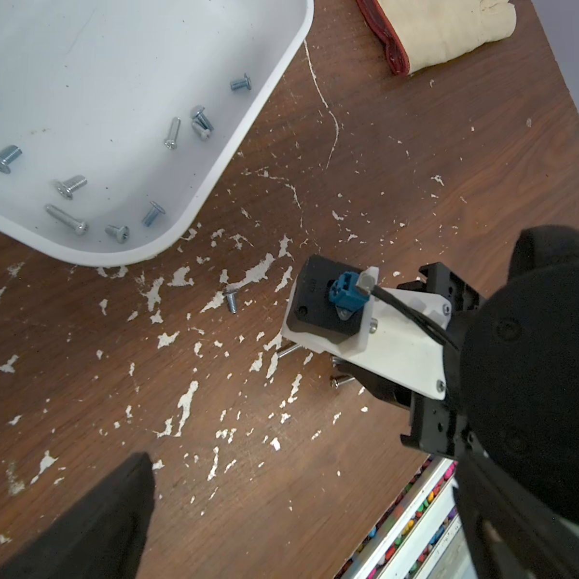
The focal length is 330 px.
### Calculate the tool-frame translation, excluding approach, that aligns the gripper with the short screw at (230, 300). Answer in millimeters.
left 52 millimeters; down 29 millimeters

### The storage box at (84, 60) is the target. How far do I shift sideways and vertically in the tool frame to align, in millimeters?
left 145 millimeters; up 116 millimeters

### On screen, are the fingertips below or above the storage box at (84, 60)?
below

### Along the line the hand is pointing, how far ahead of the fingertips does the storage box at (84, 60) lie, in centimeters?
19.4 centimeters

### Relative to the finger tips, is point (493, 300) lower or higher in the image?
higher

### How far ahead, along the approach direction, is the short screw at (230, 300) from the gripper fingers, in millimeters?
146 millimeters

